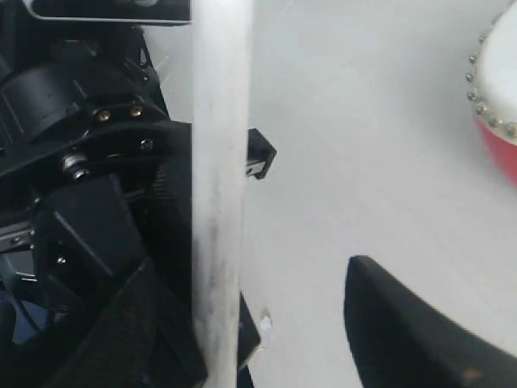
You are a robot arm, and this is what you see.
<question>how much left or right till im lined up with the drum at x=496, y=77
(Unit: millimeters)</question>
<answer>Probably 126 millimetres right.</answer>
<question>how far forward must the claw go to be level with the drum at x=496, y=77
(Unit: millimeters)</question>
<answer>119 millimetres forward.</answer>
<question>Compute the up-down displacement of the drum at x=496, y=77 from the gripper's pointing axis in the tool frame. (Unit: millimeters)</question>
<answer>Nudge it 40 millimetres up.</answer>
